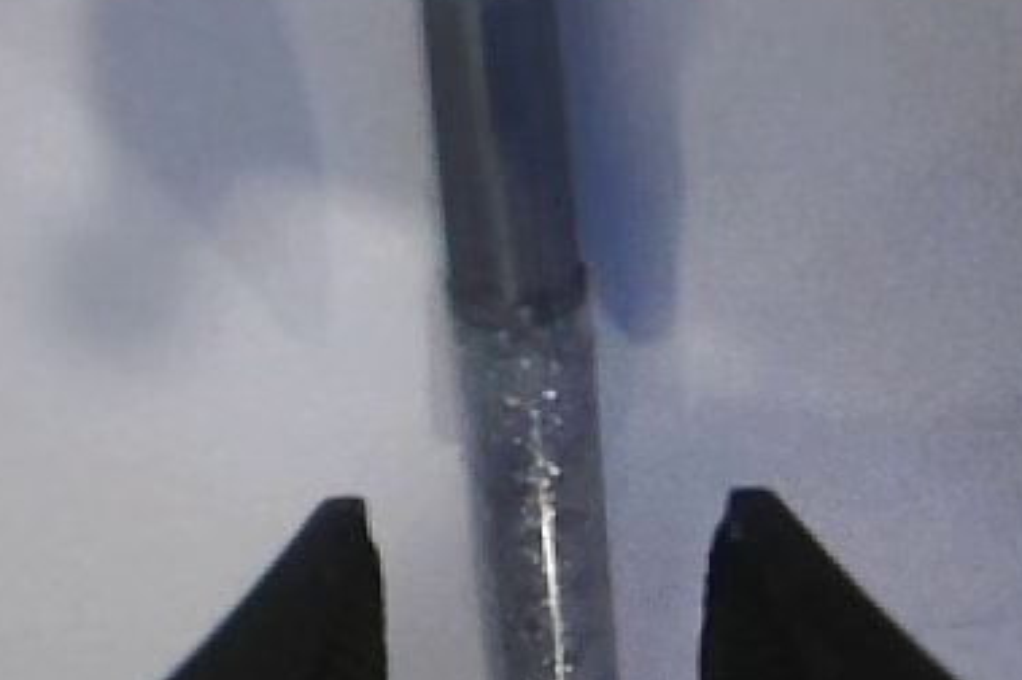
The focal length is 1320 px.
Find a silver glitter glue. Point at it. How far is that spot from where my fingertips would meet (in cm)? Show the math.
Where the fingertips would meet: at (535, 530), depth: about 12.1 cm
Silver glitter glue: at (519, 335), depth: about 12.7 cm
Forward = object depth - fingertip depth = 12.7 - 12.1 = 0.6 cm
Right of the fingertips: about -0.2 cm
Down from the fingertips: about -1.7 cm
Straight-line distance = sqrt(forward^2 + right^2 + down^2) = sqrt(0.6^2 + (-0.2)^2 + (-1.7)^2) = 1.8 cm
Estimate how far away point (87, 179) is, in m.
0.13
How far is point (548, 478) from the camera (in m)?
0.13
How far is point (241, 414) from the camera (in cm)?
14.5
